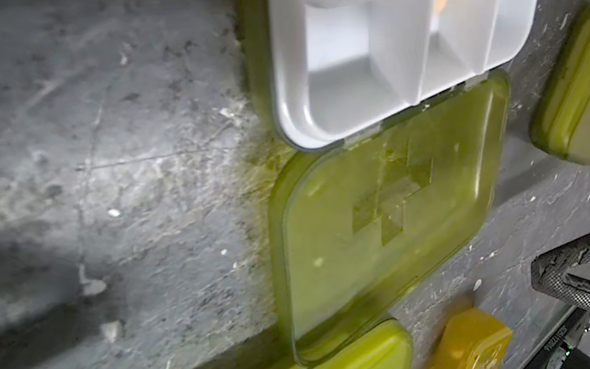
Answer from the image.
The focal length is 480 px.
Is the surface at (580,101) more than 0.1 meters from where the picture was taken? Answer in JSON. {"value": true}
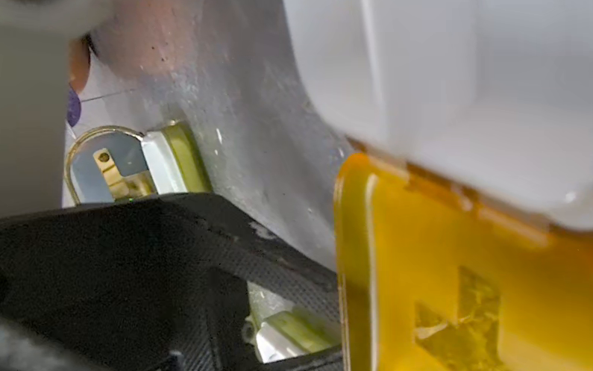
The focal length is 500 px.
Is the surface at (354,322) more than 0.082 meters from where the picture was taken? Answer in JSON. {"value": true}
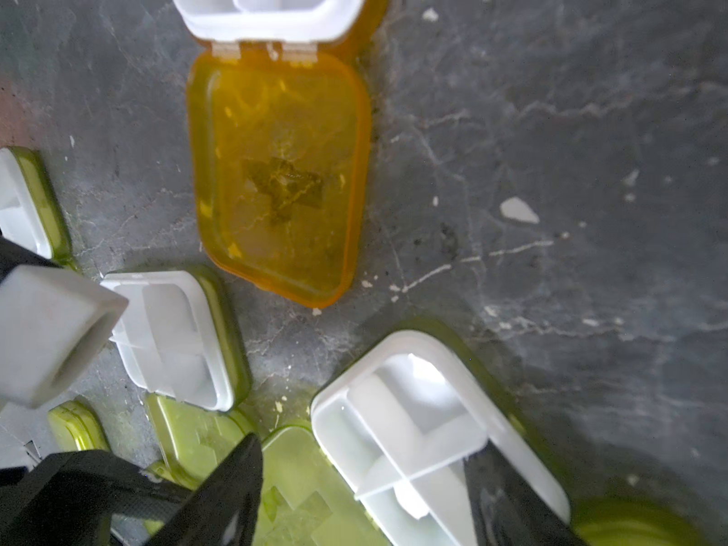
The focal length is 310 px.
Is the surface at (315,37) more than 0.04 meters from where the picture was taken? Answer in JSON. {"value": true}
